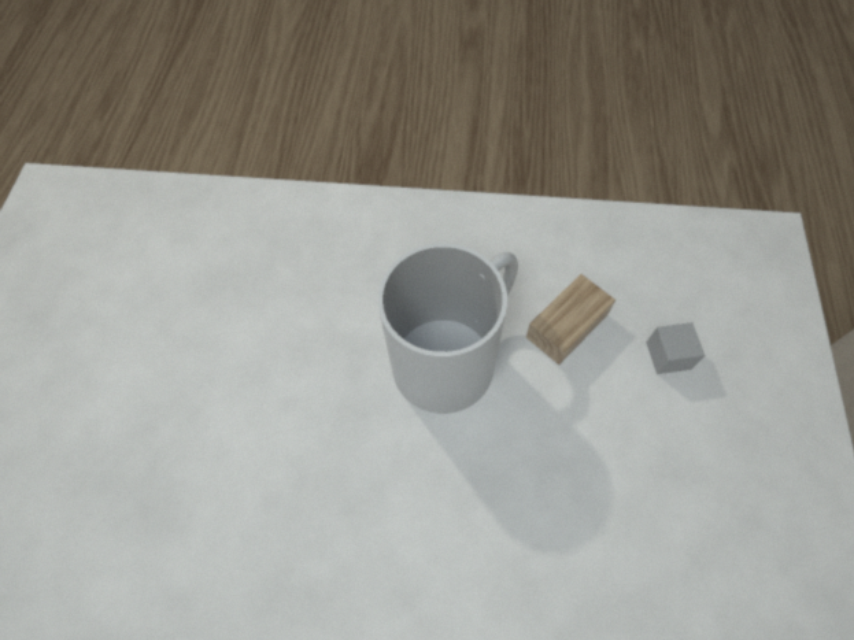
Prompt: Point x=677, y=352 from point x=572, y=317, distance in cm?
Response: 8.5

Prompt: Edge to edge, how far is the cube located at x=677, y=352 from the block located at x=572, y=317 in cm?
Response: 3.8

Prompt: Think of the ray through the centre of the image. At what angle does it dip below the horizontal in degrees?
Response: 63

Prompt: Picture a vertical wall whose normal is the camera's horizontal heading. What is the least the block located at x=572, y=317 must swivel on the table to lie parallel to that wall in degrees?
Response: 45

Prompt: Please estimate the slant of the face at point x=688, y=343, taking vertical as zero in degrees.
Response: 90

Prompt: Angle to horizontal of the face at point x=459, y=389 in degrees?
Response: 90

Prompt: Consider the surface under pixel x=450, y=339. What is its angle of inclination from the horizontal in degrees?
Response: 0

